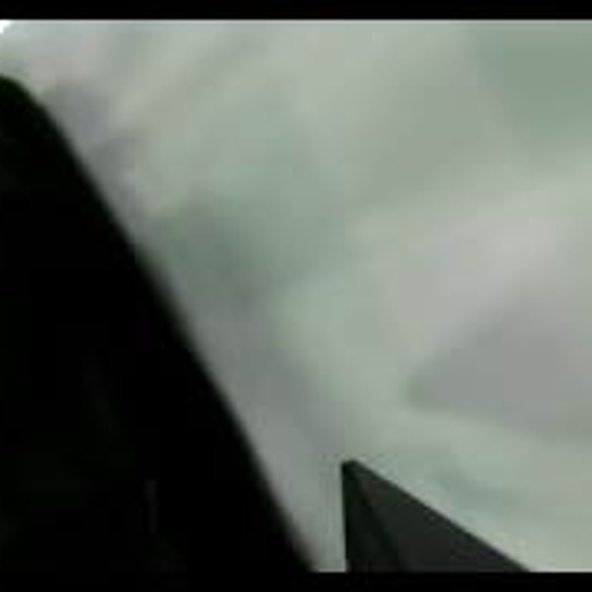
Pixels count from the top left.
Depth to the spot at 541,333, please. (Unit: cm)
~15 cm
The spot at 116,133 is how far from the camera? (Unit: cm)
~21 cm
Say how far the spot at 541,333 is from the spot at 376,304. (Unit: cm)
~4 cm
